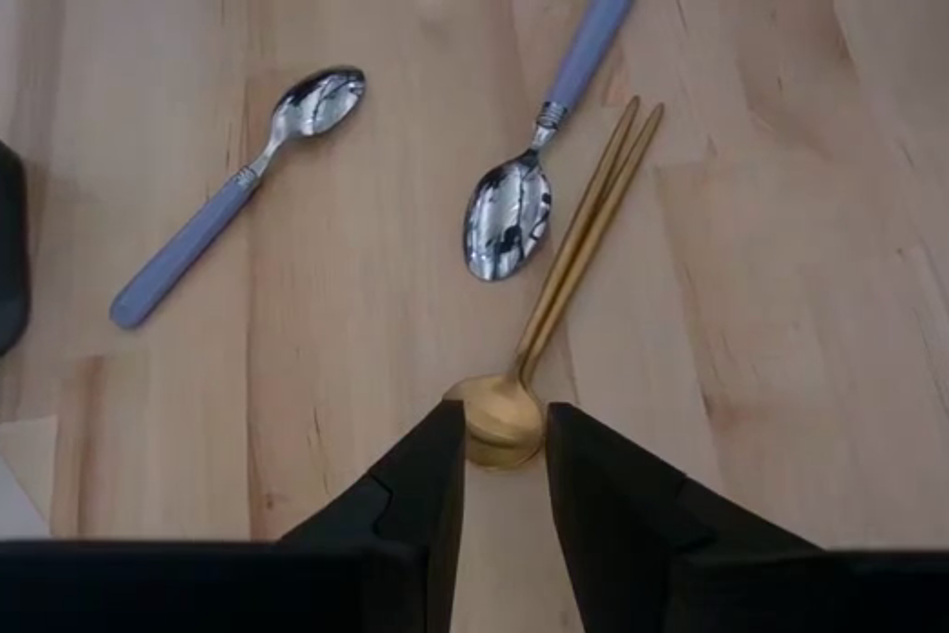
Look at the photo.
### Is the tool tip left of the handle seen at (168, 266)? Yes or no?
No

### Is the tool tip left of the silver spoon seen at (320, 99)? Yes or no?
No

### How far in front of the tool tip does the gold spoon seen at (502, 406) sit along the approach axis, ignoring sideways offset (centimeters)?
9.8 cm

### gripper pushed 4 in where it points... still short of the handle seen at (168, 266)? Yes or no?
Yes

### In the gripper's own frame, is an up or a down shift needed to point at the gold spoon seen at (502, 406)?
Down

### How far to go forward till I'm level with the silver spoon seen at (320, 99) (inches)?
8.2 in

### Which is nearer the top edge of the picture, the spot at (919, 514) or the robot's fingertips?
The robot's fingertips

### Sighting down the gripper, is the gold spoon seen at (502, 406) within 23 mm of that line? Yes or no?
No

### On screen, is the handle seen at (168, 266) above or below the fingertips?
Above

